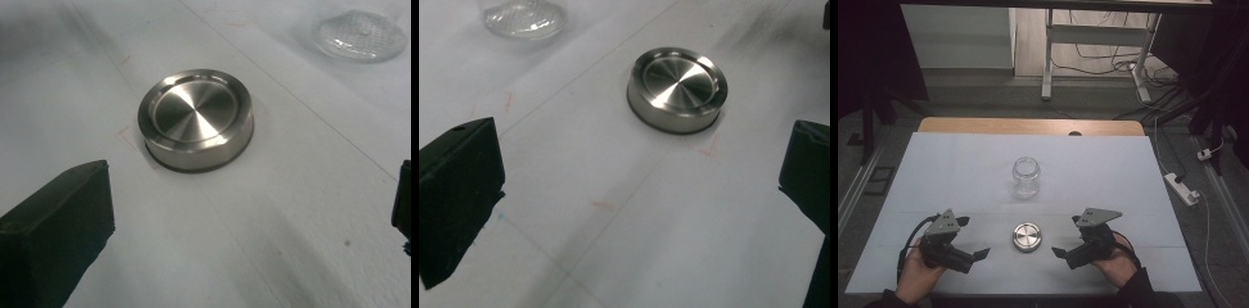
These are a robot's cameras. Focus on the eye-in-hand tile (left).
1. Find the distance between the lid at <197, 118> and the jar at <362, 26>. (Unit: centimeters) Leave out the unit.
18
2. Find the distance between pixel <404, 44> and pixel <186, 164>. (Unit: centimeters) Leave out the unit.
20
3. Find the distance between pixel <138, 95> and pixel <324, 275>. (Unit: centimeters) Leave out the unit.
17
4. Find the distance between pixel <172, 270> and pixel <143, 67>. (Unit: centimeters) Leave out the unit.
16
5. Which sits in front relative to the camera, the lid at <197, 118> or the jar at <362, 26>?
lid
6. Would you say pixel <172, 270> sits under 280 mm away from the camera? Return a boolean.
true
